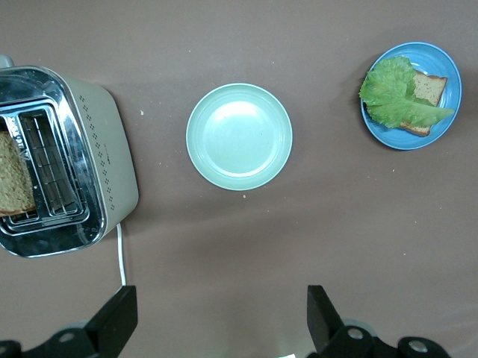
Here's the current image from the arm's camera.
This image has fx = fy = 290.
<question>Hooking the bread slice seen at (17,201) and towing it leftward across the picture would take it which way, toward the centre or away from the centre?</question>
<answer>away from the centre</answer>
<question>If the robot turns its camera a little to the left, does the bread slice seen at (17,201) move toward the middle of the view?</question>
<answer>yes</answer>
<question>After spinning the image a half circle, would the toaster seen at (62,119) lie right or left of centre?</question>
<answer>right</answer>
<question>Suppose the image is rotated 180 degrees. Which of the toaster seen at (62,119) or the bread slice seen at (17,201) would end up nearer the bottom edge?</question>
<answer>the toaster</answer>
<question>Turning the photo 90 degrees so its right edge becomes the bottom, would the toaster seen at (62,119) be below or above the gripper?</question>
<answer>above</answer>
